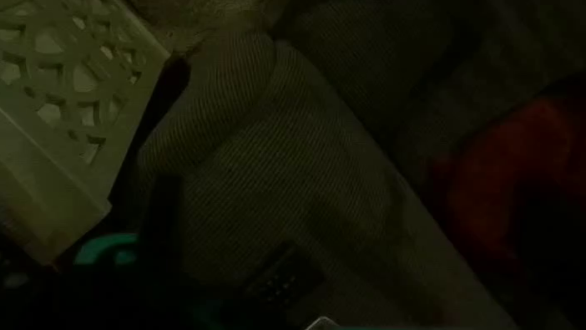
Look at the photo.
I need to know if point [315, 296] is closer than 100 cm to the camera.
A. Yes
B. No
A. Yes
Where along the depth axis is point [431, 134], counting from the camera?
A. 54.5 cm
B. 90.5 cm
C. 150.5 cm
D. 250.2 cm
B. 90.5 cm
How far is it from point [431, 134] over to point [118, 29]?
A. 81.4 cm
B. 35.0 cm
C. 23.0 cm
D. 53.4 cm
D. 53.4 cm
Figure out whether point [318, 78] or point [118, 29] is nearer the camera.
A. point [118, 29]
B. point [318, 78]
B. point [318, 78]
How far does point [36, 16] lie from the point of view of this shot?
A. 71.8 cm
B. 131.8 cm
A. 71.8 cm
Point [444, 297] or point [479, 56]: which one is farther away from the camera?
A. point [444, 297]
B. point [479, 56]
B. point [479, 56]
